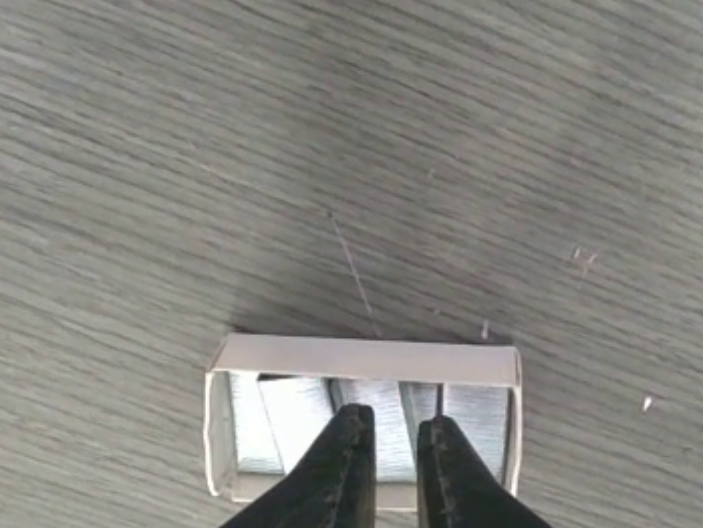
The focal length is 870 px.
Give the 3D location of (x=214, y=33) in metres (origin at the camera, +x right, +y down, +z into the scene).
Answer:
(-0.021, -0.036, 0.143)

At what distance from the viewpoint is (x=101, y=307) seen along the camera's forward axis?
0.550 feet

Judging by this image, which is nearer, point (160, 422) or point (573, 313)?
point (573, 313)

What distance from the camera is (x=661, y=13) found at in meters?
0.133

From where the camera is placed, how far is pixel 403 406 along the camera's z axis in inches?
6.37

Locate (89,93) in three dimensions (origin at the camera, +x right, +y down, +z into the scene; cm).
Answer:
(-4.3, -2.8, 15.1)

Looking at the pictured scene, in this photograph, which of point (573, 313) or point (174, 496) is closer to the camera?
point (573, 313)

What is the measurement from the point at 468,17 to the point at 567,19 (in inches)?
0.60

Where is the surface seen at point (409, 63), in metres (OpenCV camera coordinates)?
(0.010, -0.032, 0.141)

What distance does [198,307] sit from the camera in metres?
0.165

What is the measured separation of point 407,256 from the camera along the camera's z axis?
155 millimetres

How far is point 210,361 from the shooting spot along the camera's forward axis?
17.0 centimetres

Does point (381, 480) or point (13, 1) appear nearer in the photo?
point (13, 1)

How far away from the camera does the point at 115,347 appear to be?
171mm

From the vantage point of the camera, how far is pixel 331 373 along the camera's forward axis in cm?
15.7

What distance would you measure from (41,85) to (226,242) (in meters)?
0.040

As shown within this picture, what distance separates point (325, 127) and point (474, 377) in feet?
0.166

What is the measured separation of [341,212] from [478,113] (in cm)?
2.9

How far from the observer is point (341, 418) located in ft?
0.460

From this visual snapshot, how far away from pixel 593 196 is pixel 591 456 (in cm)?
5.5

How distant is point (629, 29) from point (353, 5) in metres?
0.043
